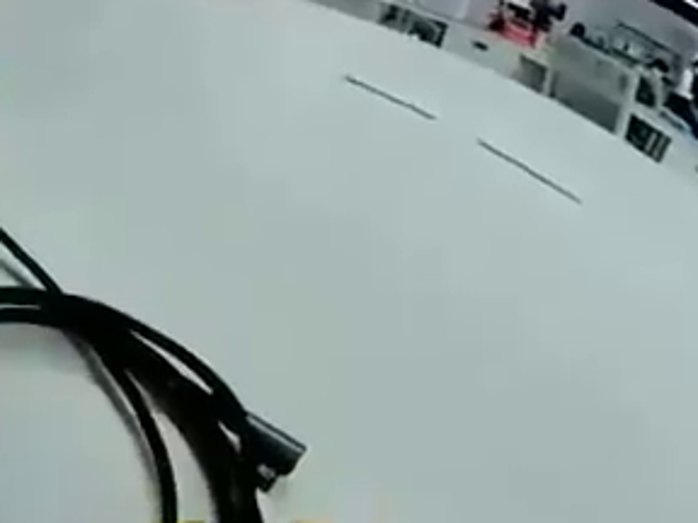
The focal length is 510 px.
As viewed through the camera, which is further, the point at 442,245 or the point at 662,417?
the point at 442,245

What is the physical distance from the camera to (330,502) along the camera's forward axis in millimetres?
143

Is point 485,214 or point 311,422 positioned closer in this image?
point 311,422

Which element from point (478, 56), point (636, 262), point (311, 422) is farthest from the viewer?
point (478, 56)

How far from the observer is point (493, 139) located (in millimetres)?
539

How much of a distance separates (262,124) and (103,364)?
26.7 cm

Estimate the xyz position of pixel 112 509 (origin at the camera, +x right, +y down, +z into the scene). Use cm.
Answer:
(-6.3, 6.9, 11.8)

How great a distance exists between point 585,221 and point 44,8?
844 millimetres

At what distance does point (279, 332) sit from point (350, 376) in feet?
0.11

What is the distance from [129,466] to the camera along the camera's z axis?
0.430 feet

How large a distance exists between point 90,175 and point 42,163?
0.04 metres

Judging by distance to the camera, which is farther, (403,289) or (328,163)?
(328,163)

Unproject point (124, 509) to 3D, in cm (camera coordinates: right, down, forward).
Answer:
(-6.0, 6.9, 11.9)

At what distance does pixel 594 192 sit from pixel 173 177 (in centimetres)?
44.1

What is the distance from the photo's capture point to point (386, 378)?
194 mm

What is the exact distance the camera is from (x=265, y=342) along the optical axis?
0.628 ft

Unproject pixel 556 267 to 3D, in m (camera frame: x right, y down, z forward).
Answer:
(0.140, 0.002, 0.323)

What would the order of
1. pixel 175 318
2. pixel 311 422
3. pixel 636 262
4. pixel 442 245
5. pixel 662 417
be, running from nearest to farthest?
pixel 311 422 → pixel 175 318 → pixel 662 417 → pixel 442 245 → pixel 636 262

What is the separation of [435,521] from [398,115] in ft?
1.39

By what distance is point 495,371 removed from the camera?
0.22m

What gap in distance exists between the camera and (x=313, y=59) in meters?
0.63

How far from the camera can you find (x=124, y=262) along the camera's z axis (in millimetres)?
205

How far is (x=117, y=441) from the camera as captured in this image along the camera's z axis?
0.14 m
